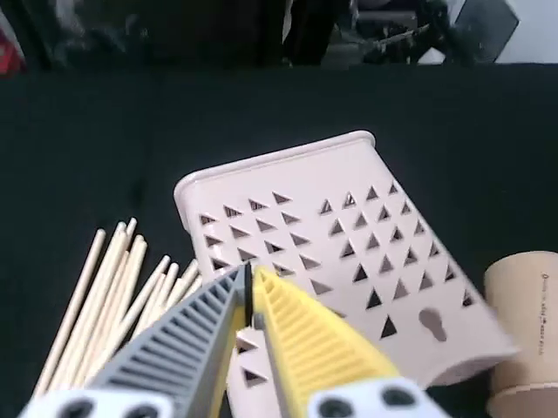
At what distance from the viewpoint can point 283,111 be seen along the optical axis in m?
0.37

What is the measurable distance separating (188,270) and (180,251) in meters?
0.02

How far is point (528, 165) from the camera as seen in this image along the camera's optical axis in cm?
34.4

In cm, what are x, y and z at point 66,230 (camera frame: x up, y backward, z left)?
(-2.0, -30.5, 15.5)

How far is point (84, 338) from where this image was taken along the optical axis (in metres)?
0.26

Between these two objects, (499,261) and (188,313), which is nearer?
(188,313)

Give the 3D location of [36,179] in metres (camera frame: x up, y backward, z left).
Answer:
(0.020, -0.329, 0.192)

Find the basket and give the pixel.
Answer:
(349, 252)

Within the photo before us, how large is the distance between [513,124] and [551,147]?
3.8 centimetres

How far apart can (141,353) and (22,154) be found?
12.73 inches

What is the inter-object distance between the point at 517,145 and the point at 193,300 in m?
0.36

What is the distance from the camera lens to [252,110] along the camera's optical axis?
373 mm

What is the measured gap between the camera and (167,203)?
1.044 feet

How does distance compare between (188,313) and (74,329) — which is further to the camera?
(74,329)

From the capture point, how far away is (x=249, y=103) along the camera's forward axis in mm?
378

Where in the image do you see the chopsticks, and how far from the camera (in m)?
(105,305), 0.274 m

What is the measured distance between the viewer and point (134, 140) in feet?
1.15

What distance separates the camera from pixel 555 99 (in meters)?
0.39

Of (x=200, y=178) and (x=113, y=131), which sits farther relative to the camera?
(x=113, y=131)
